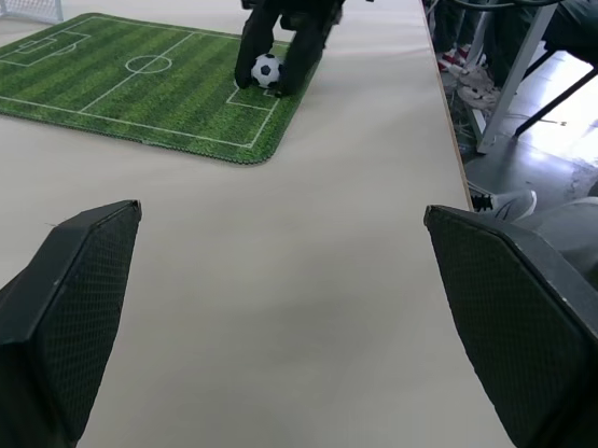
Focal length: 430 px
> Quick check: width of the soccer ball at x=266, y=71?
About 1.8 centimetres.
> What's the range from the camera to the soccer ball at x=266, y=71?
About 28.1 centimetres.
